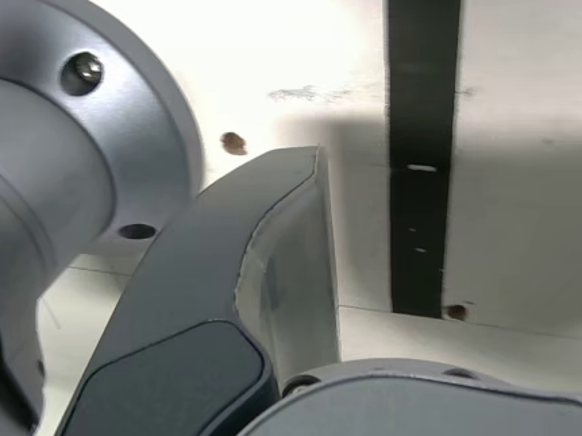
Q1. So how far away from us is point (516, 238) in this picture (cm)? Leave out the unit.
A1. 17.0

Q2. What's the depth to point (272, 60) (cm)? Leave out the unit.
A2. 15.6

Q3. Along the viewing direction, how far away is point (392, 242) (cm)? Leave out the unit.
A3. 18.6

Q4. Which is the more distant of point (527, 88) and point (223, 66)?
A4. point (223, 66)

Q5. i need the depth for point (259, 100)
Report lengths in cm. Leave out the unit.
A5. 16.5

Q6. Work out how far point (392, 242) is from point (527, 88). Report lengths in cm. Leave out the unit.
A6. 7.0

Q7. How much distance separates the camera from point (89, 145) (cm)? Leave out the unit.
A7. 16.3

